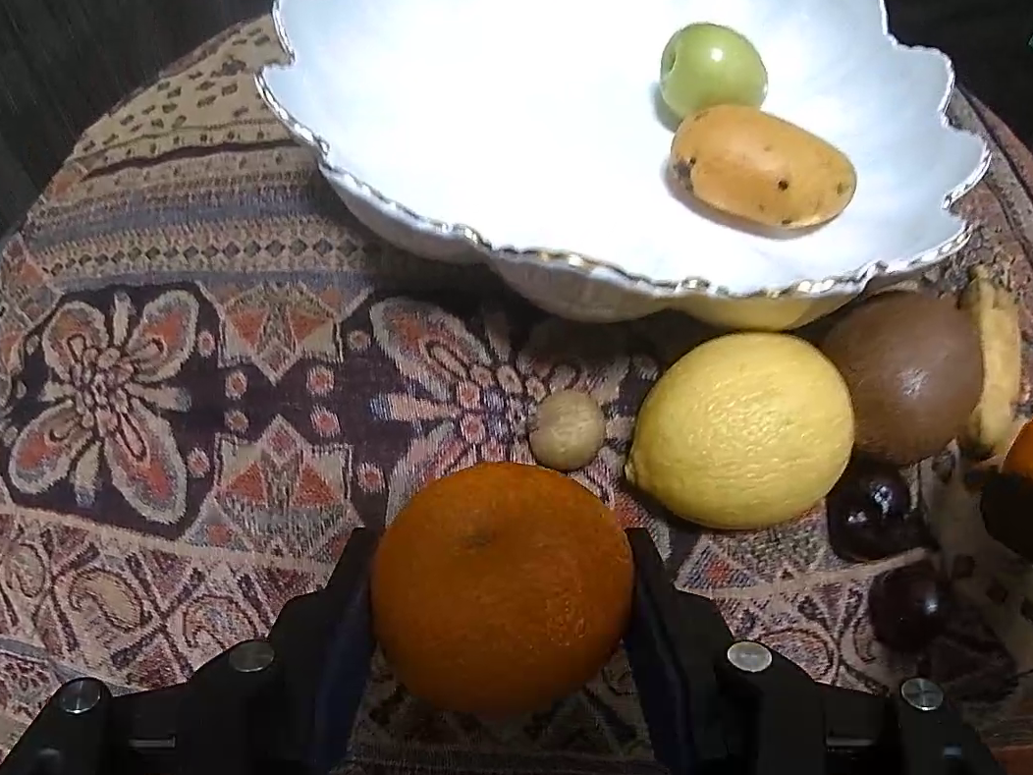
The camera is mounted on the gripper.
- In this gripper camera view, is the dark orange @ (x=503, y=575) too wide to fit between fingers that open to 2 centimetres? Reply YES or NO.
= YES
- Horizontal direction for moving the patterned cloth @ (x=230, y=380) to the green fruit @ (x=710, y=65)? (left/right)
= right
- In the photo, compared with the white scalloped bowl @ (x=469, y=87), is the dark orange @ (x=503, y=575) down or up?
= down
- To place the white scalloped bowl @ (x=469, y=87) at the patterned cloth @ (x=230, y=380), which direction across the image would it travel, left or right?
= left
